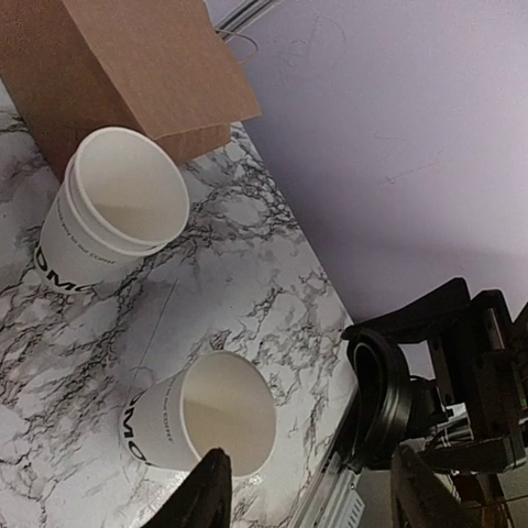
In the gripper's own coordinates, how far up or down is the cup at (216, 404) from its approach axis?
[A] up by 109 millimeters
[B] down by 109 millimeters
[B] down by 109 millimeters

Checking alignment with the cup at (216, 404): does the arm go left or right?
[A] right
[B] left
[B] left

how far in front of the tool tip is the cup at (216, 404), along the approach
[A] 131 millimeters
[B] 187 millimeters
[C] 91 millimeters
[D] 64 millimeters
[A] 131 millimeters

